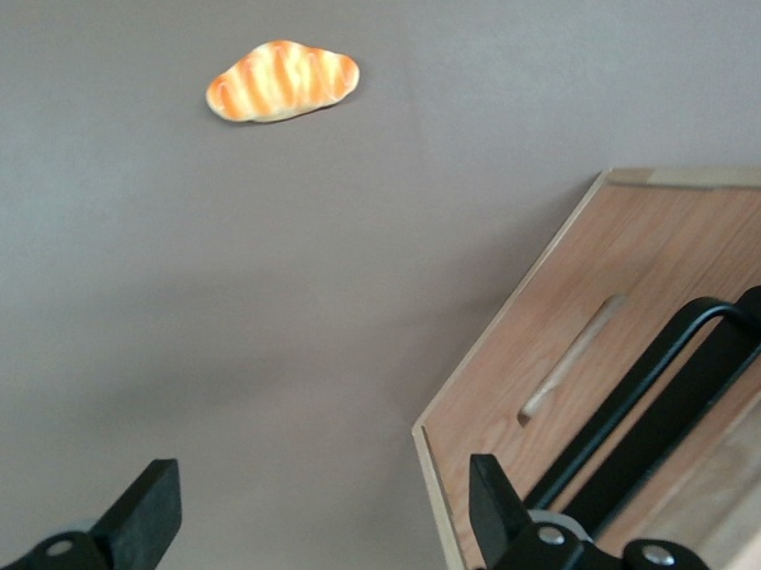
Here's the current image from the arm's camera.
The handle at (659, 397) closer than 8.7 cm to the fingertips? Answer: No
